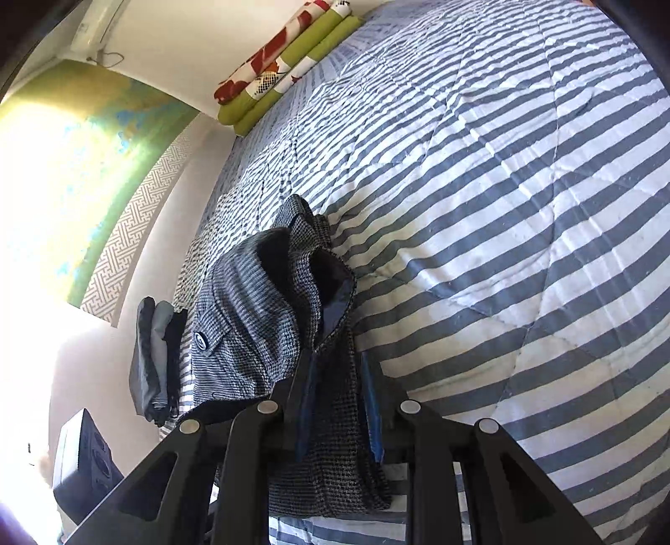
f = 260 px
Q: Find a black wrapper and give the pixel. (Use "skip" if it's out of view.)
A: skip
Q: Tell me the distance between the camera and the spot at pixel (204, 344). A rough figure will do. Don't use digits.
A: Sixteen centimetres.
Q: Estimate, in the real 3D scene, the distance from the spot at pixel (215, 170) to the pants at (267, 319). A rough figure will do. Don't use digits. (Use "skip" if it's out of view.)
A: One hundred thirty-three centimetres.
